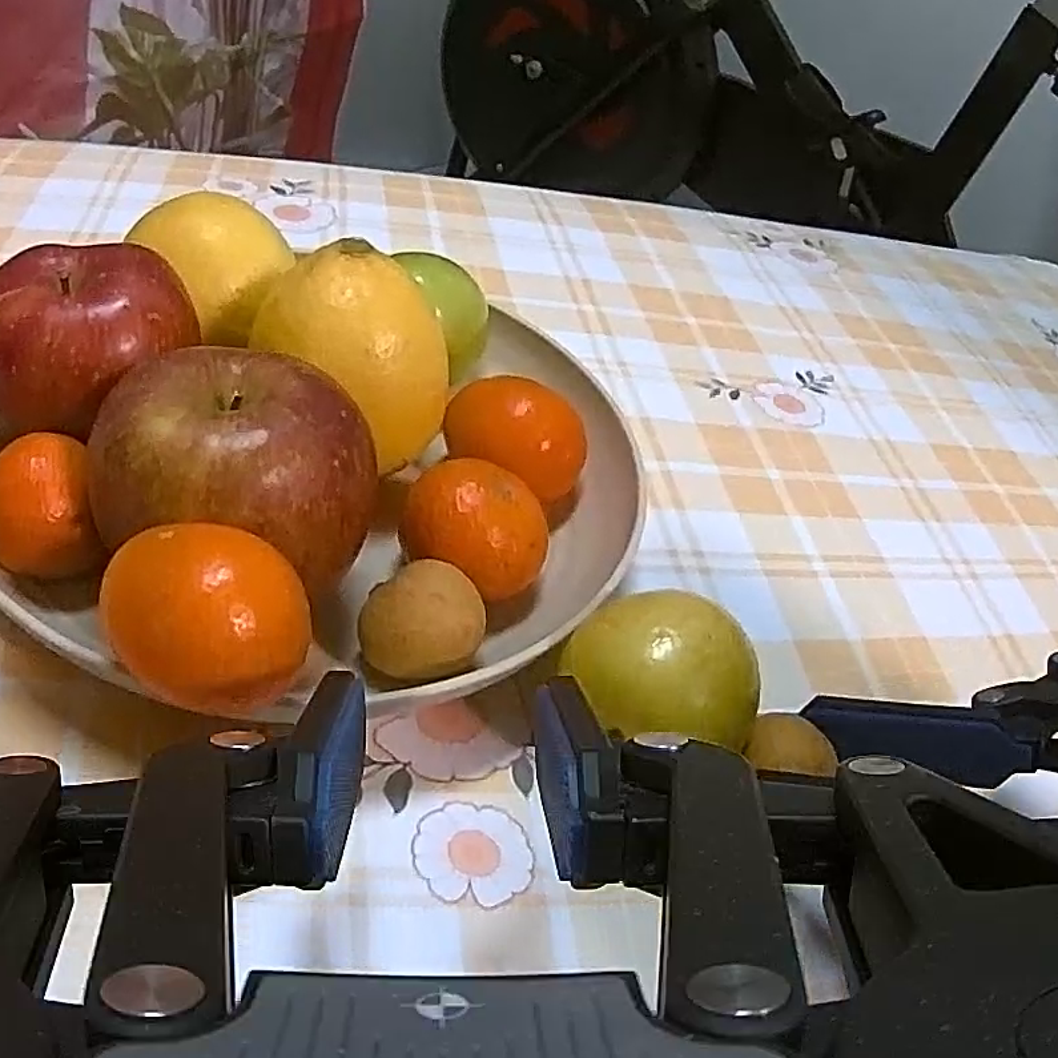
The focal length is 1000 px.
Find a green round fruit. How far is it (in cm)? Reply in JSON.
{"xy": [660, 663], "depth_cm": 20.1}
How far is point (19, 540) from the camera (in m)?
0.217
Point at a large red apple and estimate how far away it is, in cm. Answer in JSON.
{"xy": [61, 321], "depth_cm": 23.0}
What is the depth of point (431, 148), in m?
1.703
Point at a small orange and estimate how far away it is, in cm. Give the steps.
Position in the image: (467, 513)
Endpoints: (412, 486), (543, 563)
Size in the image = sqrt((543 - 412)^2 + (563 - 486)^2) = 152 px
Actual size: about 3.8 cm
Distance = focal length * actual size / size in the image = 1000 * 3.8 / 152 = 25.0 cm
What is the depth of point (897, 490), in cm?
33.8
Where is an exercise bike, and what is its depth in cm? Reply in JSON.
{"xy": [579, 32], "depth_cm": 132.3}
